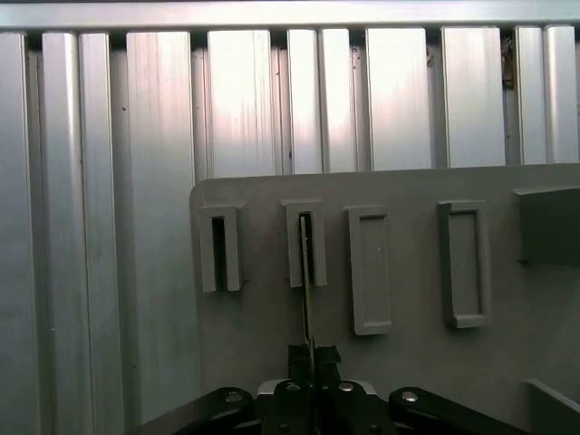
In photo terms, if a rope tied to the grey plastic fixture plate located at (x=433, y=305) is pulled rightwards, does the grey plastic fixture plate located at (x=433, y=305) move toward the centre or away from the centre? away from the centre
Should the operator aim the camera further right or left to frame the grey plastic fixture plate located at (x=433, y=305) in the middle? right
